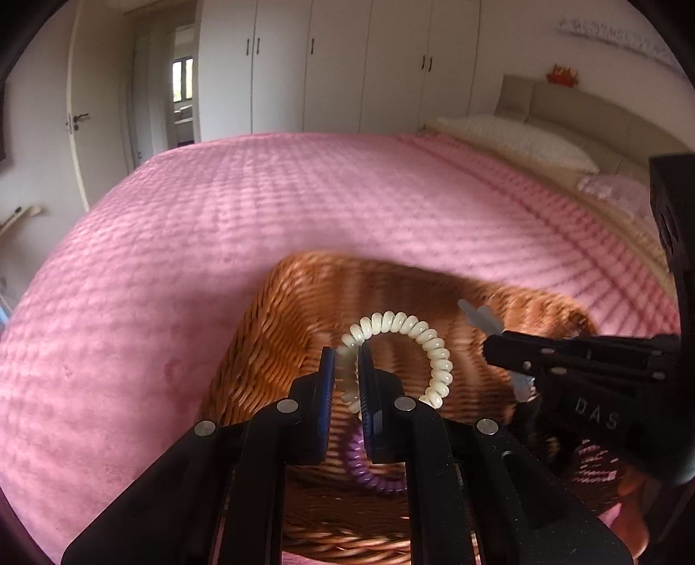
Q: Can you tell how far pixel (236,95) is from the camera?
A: The depth is 127.3 cm.
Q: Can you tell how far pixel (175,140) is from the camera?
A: The depth is 285.7 cm.
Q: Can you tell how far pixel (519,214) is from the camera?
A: The depth is 52.1 cm.
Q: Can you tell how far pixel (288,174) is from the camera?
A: The depth is 52.0 cm.
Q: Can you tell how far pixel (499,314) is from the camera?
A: The depth is 19.8 cm.
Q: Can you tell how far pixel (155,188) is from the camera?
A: The depth is 46.6 cm.
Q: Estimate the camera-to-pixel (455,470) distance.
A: Pixel (455,470) sits about 4.9 cm away.
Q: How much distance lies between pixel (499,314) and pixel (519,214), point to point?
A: Straight line: 47.1 cm.
